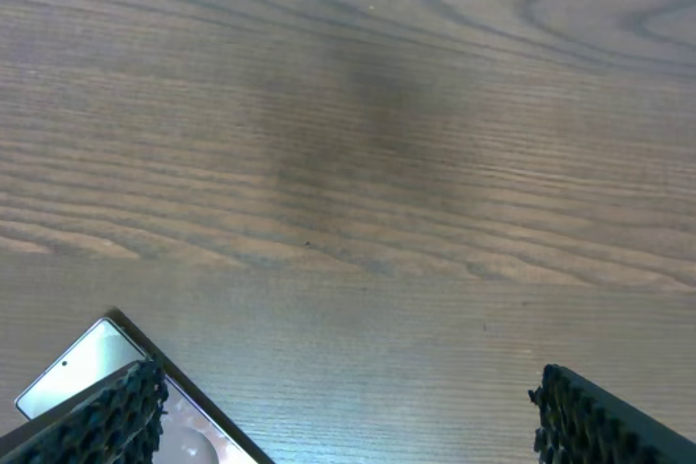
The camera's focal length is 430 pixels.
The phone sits 23.2 centimeters from the gripper's fingertips.
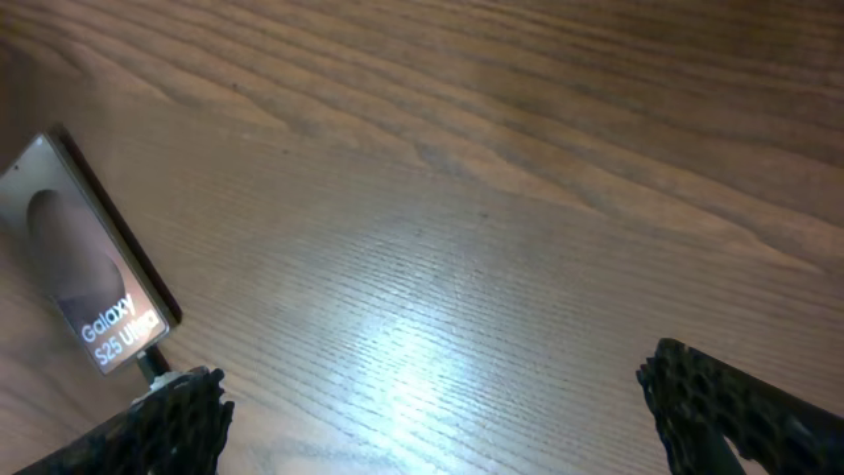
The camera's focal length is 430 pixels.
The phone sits 28.8 centimeters from the gripper's fingertips.
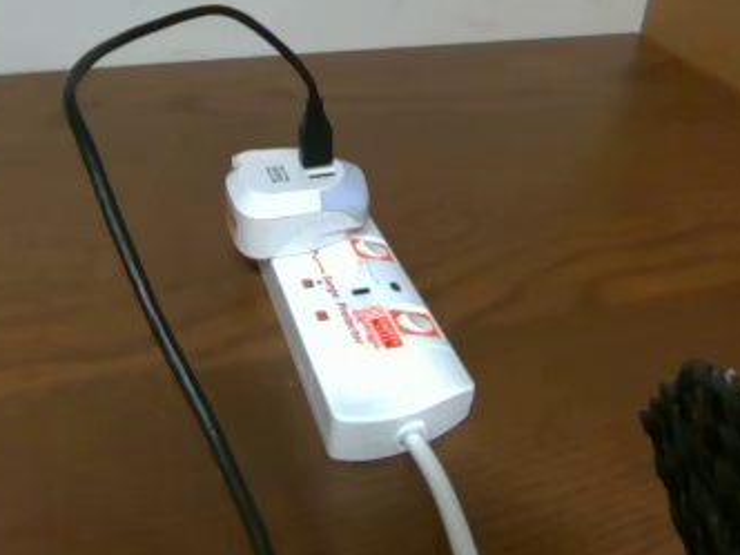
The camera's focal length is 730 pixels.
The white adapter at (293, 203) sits 25.5 centimeters from the gripper's fingertips.
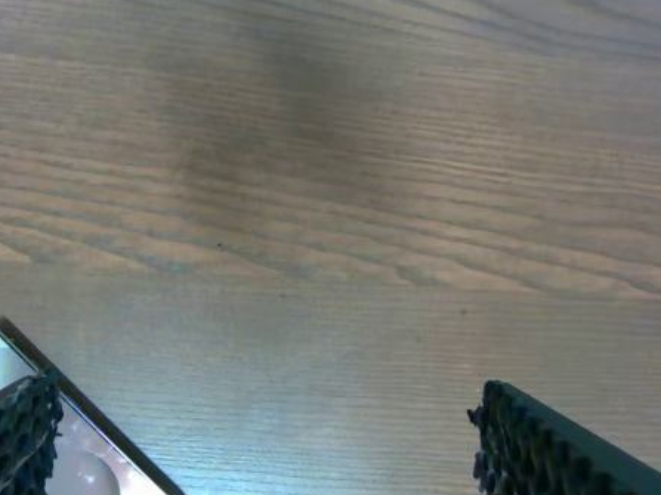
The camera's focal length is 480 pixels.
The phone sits 23.2 centimeters from the gripper's fingertips.
